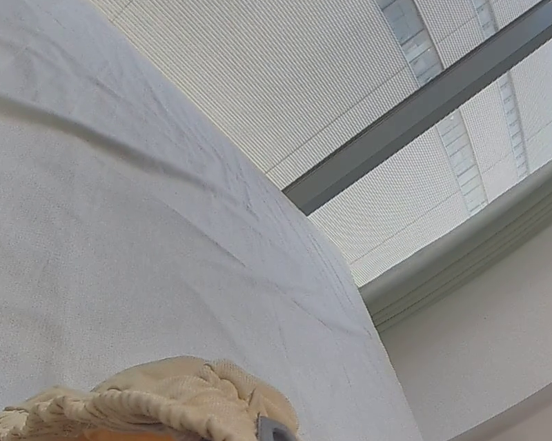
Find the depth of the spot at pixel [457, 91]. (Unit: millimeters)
1358
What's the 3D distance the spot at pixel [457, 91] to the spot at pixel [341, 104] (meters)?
0.485
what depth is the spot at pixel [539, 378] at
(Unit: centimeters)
153.0
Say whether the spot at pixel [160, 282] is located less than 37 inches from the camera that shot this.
Yes
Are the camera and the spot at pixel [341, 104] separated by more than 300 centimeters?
No
